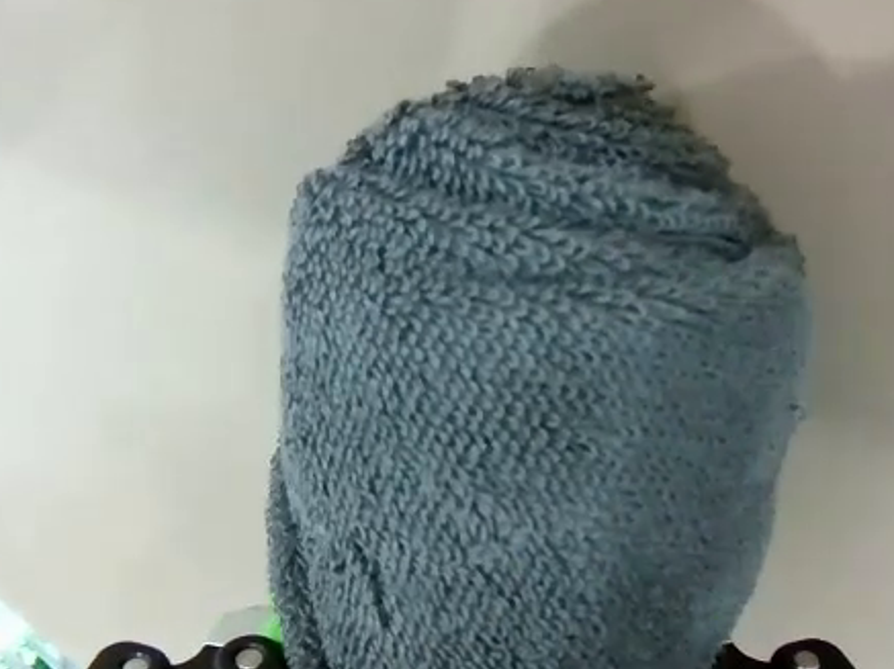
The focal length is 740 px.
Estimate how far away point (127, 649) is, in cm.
9.3
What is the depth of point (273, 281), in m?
0.173
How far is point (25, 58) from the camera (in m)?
0.183
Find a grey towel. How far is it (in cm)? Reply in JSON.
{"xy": [545, 318], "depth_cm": 7.4}
